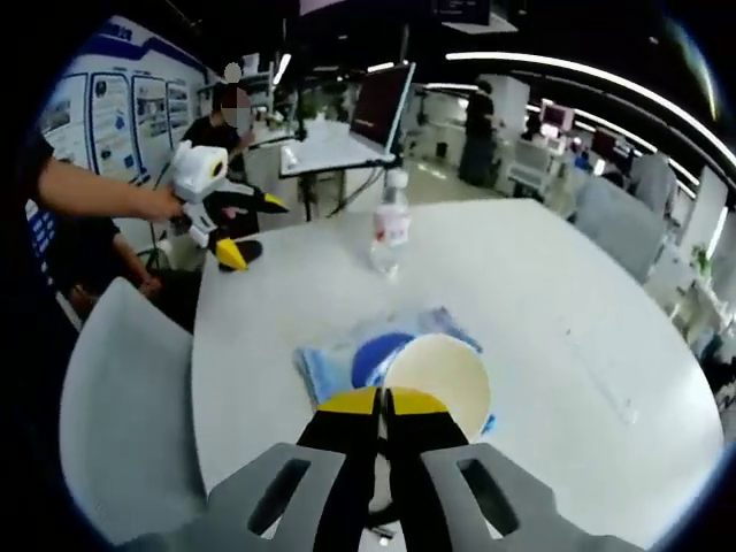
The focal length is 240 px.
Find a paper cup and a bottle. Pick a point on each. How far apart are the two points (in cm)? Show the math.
Paper cup: at (438, 365), depth ≈ 13.0 cm
Bottle: at (392, 219), depth ≈ 36.0 cm
Offset across the image ≈ 14.1 cm
Depth offset = 36.0 - 13.0 = 23.0 cm
Total distance = sqrt(offset across the image^2 + depth offset^2) = sqrt(14.1^2 + 23.0^2) = 27.0 cm
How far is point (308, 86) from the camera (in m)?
3.574
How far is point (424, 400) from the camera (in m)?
0.096
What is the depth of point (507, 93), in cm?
321.4
